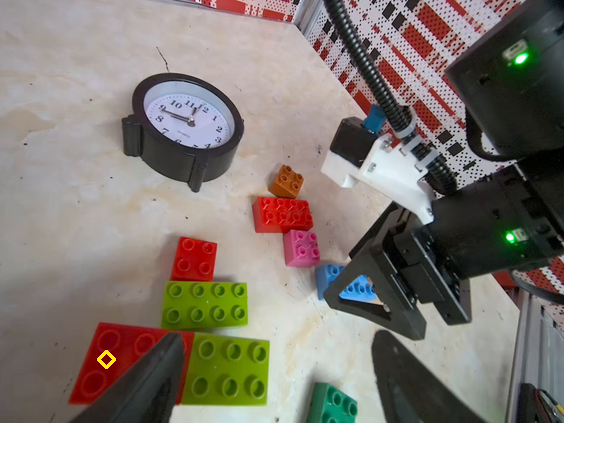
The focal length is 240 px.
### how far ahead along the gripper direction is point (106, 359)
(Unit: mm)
10

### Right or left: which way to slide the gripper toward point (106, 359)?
left

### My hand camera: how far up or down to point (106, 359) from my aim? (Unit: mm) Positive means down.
+24

